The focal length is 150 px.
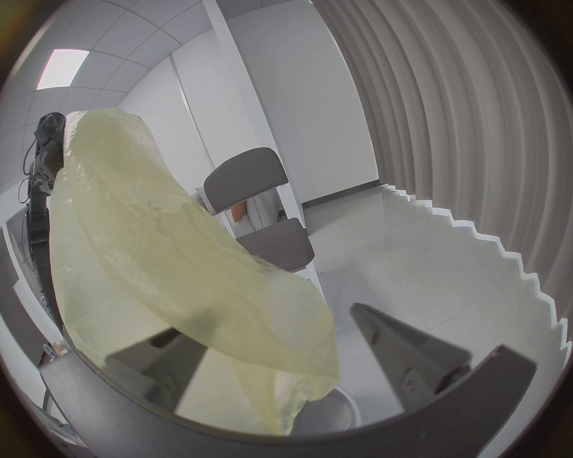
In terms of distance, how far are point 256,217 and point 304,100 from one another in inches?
58.44

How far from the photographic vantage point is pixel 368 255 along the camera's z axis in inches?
36.70

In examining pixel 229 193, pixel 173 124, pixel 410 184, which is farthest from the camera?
pixel 173 124

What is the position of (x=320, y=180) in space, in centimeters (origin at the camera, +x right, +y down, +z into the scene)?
(42.1, -61.1, 186.4)

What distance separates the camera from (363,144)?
164.7 centimetres

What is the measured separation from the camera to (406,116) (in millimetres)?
877

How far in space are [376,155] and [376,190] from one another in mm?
448

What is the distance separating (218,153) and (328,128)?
139.6cm

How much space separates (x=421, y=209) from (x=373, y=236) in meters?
0.588

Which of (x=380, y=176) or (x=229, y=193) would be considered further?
(x=380, y=176)

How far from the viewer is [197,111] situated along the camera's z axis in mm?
1532

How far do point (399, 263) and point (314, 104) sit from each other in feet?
6.015

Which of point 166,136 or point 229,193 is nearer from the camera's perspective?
point 229,193

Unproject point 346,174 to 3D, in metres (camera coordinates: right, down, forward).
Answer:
(0.753, -0.694, 1.811)

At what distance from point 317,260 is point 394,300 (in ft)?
1.863

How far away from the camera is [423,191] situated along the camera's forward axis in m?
1.082

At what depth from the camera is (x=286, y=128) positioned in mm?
1632

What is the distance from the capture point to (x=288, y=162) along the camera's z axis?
1793mm

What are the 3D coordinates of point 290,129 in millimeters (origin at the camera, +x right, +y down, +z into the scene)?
(49, -1173, 1635)

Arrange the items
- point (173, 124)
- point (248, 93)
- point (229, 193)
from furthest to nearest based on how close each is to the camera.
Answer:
point (173, 124) → point (248, 93) → point (229, 193)

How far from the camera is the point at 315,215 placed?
1756mm

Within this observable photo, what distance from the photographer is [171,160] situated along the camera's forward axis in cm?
178.9

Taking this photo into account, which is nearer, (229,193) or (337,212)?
(229,193)
